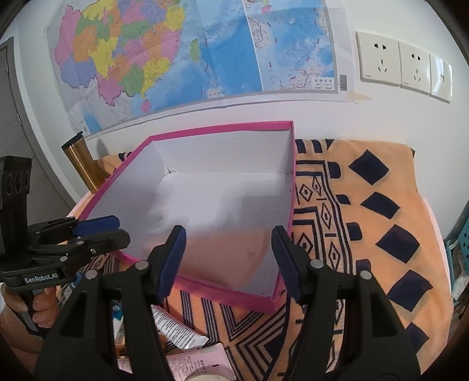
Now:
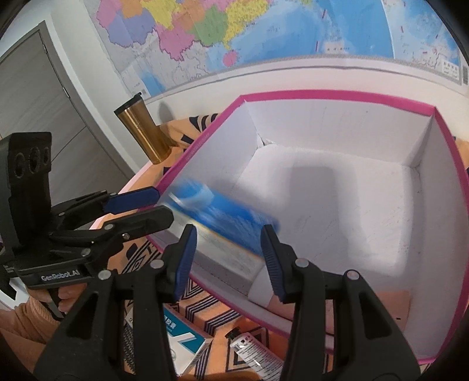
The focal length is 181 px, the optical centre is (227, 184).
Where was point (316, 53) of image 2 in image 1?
[201, 99]
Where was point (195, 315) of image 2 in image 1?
hidden
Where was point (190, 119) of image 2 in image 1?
[119, 154]
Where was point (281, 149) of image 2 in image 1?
[181, 175]
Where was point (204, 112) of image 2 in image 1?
[129, 148]
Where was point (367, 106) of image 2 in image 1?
[232, 134]
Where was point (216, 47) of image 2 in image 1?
[136, 97]
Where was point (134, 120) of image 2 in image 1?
[76, 155]
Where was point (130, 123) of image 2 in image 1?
[74, 158]
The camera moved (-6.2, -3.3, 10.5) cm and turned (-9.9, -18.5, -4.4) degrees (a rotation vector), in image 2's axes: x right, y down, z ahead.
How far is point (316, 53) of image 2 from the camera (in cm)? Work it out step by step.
Same point in image 1: (201, 99)
Lens distortion: too large to triangulate
Estimated depth ≈ 18.5 cm
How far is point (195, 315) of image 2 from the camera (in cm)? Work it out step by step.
Same point in image 1: hidden, so can't triangulate
Estimated depth ≈ 17.1 cm
